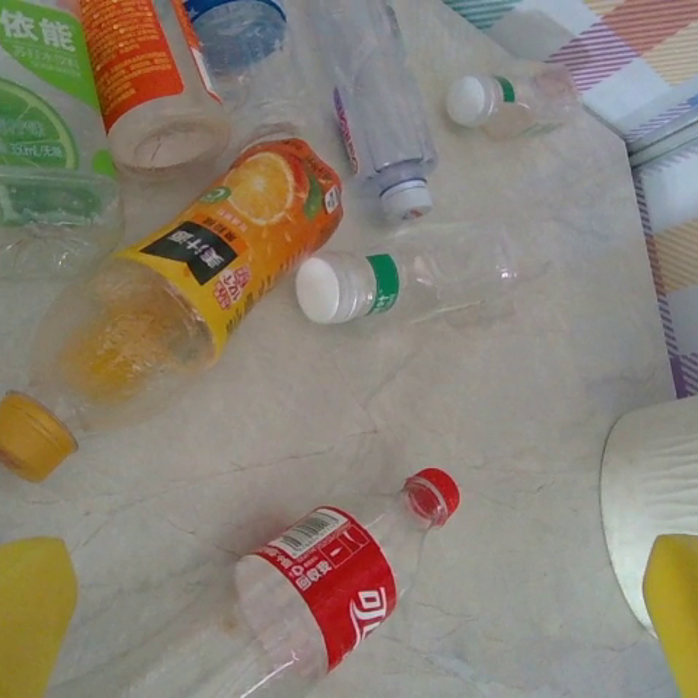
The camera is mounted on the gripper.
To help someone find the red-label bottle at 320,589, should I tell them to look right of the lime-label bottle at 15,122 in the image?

Yes

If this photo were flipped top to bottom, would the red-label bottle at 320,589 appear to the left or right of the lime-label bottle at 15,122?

Right

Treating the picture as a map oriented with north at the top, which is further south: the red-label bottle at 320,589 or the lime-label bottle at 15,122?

The red-label bottle

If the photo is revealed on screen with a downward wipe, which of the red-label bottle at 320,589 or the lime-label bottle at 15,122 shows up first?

The lime-label bottle

